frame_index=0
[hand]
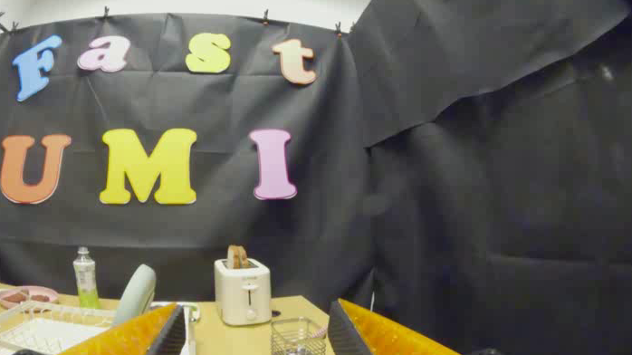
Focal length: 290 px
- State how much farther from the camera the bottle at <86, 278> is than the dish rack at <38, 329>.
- 9 in
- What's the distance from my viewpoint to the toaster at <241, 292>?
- 24 in
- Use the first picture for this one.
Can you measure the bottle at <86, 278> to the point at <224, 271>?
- 15 in
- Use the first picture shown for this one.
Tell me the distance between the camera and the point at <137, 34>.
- 37 in
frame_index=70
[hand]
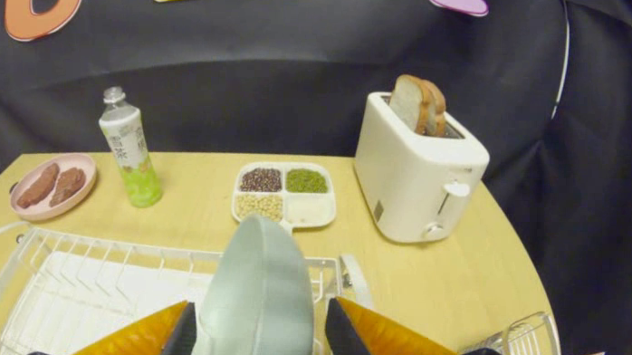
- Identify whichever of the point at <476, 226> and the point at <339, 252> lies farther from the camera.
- the point at <476, 226>
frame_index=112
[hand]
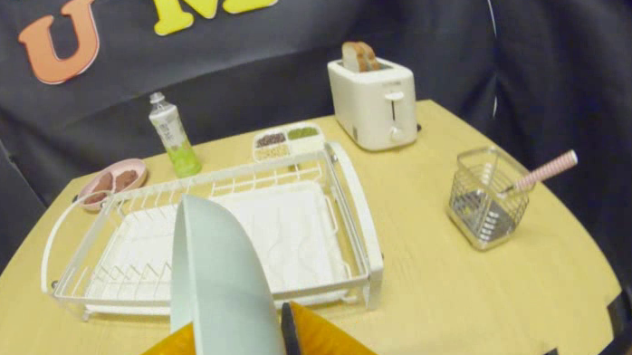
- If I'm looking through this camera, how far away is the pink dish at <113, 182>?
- 25 in
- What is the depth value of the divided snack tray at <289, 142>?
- 26 in
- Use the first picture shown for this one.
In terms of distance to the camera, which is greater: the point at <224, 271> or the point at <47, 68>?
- the point at <47, 68>
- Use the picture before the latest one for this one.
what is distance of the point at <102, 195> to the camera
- 17 in
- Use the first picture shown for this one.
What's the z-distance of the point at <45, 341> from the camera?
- 11 in
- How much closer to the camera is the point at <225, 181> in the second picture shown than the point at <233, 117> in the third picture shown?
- 11 in
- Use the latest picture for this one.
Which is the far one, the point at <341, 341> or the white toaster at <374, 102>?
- the white toaster at <374, 102>
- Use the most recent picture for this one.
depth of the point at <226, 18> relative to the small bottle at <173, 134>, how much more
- 3 in
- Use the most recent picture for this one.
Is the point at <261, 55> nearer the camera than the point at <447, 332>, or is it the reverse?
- the point at <447, 332>
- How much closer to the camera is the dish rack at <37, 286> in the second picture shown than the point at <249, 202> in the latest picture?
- 10 in
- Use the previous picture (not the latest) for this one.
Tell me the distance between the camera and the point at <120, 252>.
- 13 in
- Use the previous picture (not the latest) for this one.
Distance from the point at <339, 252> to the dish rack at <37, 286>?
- 17 in
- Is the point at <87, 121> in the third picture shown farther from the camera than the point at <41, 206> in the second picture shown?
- yes
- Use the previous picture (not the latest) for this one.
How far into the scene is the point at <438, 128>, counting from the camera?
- 14 in
